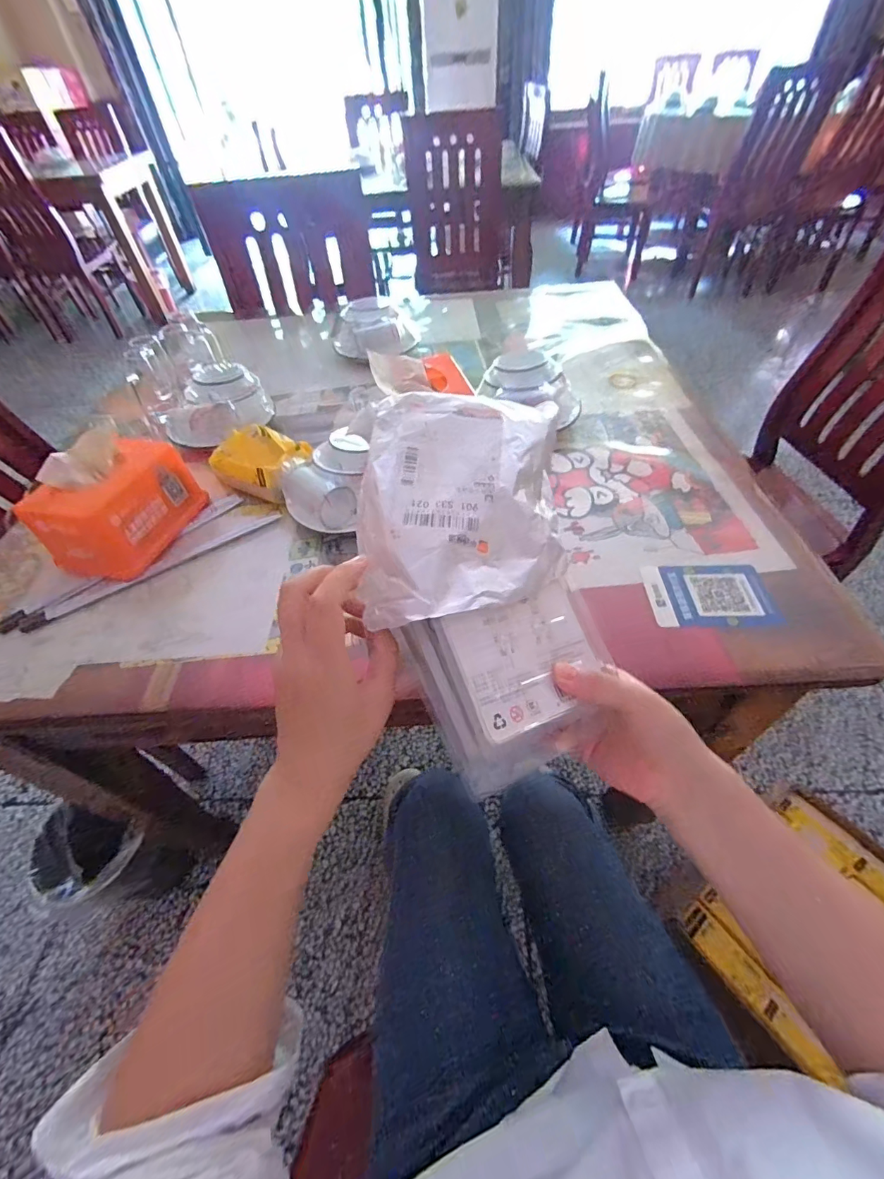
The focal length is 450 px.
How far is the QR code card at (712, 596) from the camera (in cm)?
46.6
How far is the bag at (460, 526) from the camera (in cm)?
33.3
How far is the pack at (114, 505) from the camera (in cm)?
53.2
